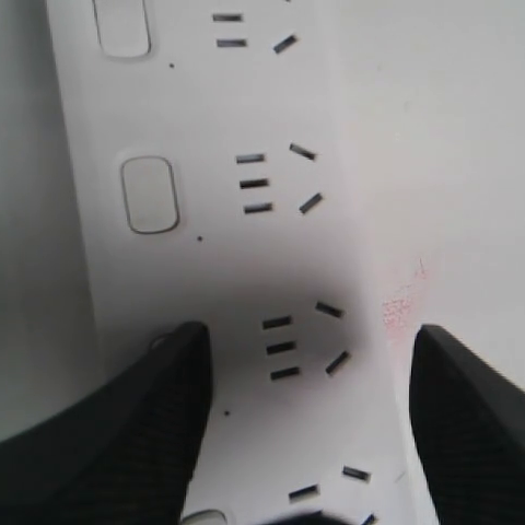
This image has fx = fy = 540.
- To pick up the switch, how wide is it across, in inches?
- 0.4 inches
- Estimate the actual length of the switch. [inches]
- My estimate is 0.7 inches.
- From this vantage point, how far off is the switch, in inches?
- I'd estimate 4.8 inches.
